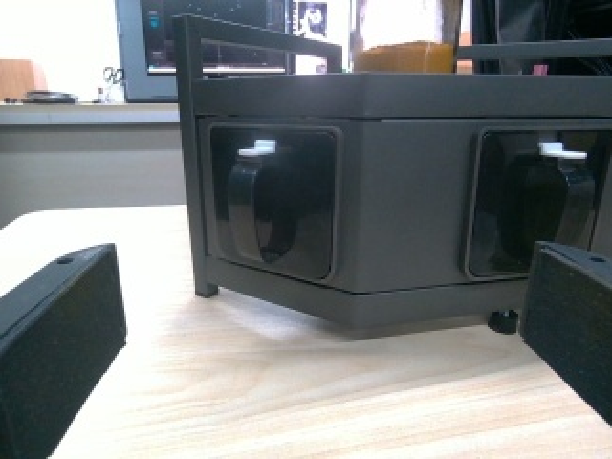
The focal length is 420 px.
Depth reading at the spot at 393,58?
256 millimeters.
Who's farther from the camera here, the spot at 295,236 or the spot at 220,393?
The spot at 295,236.
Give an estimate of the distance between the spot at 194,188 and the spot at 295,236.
67 millimeters.
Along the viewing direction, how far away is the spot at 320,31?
1851 millimeters.
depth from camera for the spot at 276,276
229 millimeters.
